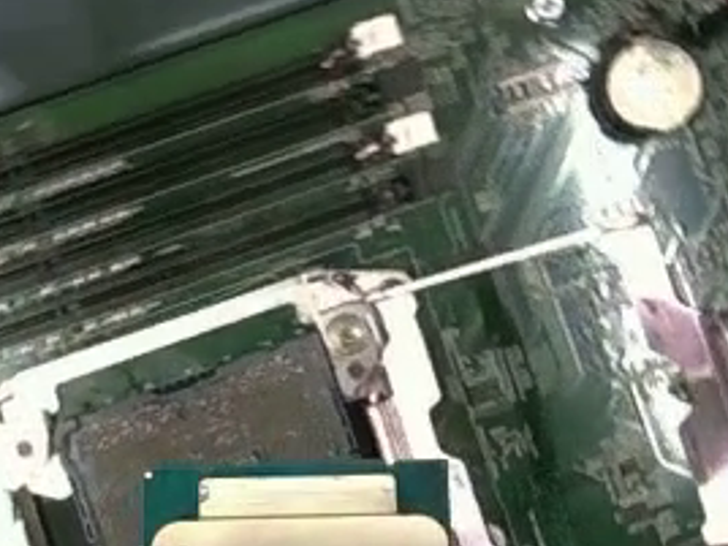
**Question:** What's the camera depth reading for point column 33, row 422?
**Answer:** 0.218 metres

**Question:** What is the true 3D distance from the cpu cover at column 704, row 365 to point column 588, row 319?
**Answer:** 0.026 metres

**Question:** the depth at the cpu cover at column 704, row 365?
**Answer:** 0.236 metres

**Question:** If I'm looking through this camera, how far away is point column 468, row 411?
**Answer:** 0.232 metres

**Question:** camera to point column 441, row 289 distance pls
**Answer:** 0.232 metres

